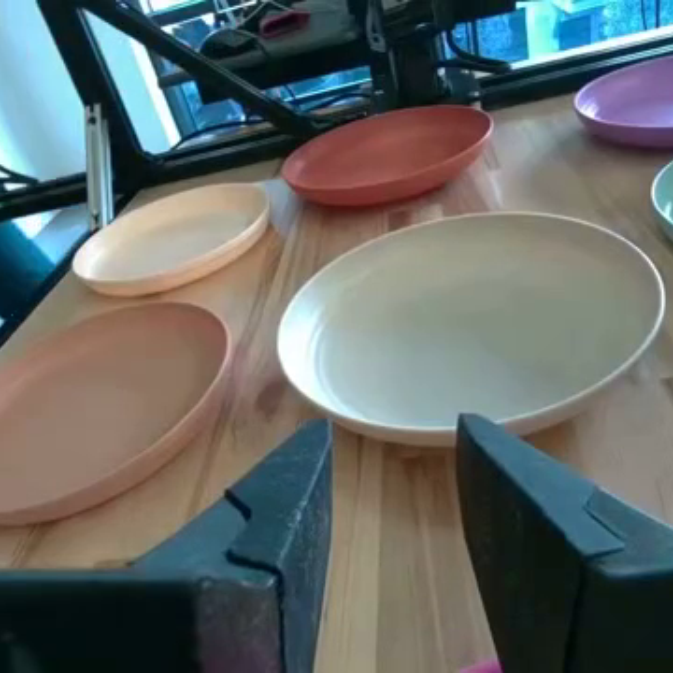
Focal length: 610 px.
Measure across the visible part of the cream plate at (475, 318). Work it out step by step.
True size ≈ 19.0 cm
Edges: (277, 359), (667, 297)
Apparent size = √((667 − 277)² + (359 − 297)²) = 395 px
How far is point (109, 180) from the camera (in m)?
0.70
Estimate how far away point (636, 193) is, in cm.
43.6
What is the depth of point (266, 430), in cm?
32.4
